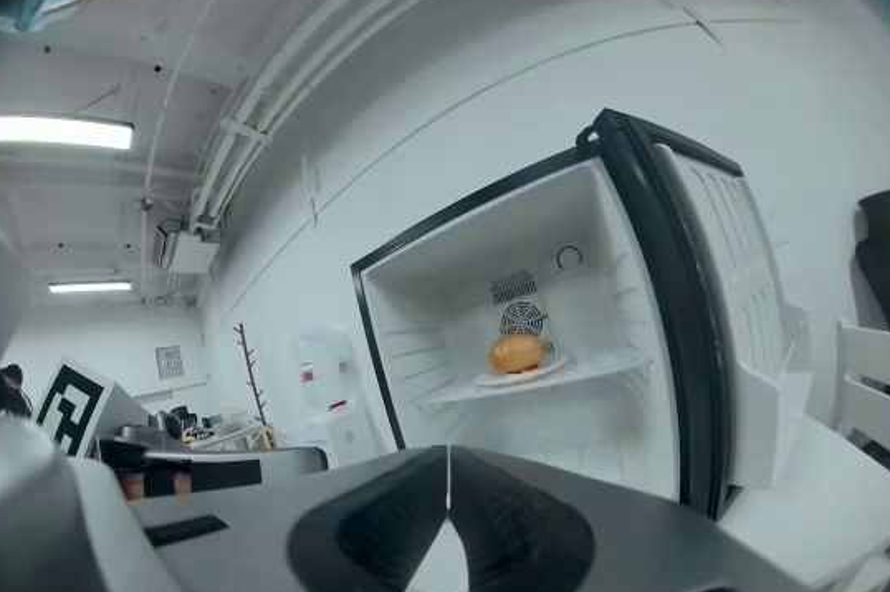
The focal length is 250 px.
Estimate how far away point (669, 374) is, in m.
0.209
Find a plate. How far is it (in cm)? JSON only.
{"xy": [488, 381], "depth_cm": 39.0}
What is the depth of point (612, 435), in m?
0.391
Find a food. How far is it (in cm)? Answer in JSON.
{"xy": [518, 351], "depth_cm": 37.6}
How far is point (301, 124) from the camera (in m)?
1.595
